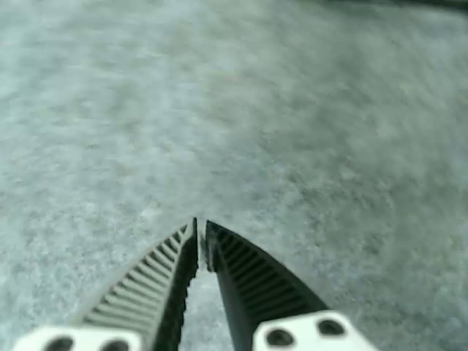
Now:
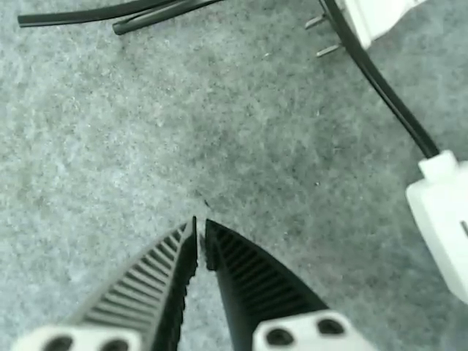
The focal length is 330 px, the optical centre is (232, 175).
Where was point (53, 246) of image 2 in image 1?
[128, 173]
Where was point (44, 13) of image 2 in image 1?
out of view
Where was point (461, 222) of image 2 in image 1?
out of view
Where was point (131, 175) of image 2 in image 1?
[236, 137]
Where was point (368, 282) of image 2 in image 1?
[414, 314]
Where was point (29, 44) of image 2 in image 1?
out of view
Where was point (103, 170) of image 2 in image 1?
[209, 120]
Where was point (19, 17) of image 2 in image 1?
out of view
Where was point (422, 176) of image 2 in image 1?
out of view
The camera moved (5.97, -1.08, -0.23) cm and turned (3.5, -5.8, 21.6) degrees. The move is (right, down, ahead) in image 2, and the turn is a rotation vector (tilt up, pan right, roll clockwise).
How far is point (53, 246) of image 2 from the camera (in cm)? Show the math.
Match in image 1: (128, 173)
Lens distortion: small
With the camera's turn undone = (128, 173) rotated by (-3.5, 5.8, -21.6) degrees = (173, 224)
Parallax in x = 173 − 53 = 120 px
Pixels from centre = 173 − 232 = -59 px
Depth = (focal length × move right − pixels from centre × move ahead) ÷ parallax = (330 × 5.97 − (-59) × (-0.23)) ÷ 120 = (1970.1 − 13.57) ÷ 120 = 1956.53 ÷ 120 = 16.3 cm
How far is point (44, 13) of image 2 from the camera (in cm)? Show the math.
Match in image 1: out of view, so can't triangulate
Estimated depth ≈ 16.1 cm
